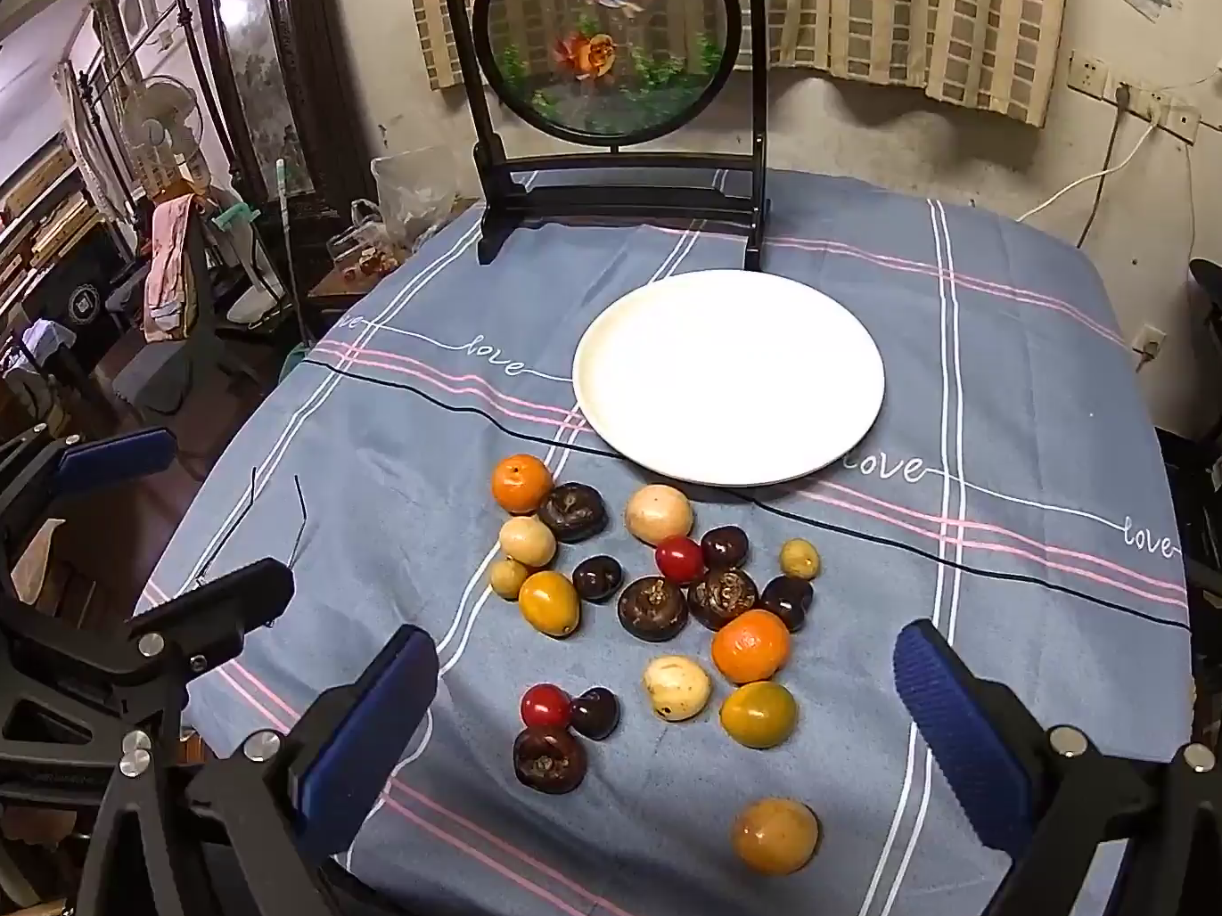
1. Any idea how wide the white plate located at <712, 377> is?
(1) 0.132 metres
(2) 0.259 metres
2
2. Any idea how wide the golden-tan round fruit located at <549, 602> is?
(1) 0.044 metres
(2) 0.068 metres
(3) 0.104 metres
1
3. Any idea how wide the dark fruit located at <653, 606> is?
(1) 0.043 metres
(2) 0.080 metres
1
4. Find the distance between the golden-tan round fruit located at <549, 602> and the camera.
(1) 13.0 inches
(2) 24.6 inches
1
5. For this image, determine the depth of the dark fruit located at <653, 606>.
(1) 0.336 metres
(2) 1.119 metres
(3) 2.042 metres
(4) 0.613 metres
1
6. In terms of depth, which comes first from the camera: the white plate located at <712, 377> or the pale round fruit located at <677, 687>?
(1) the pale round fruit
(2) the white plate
1
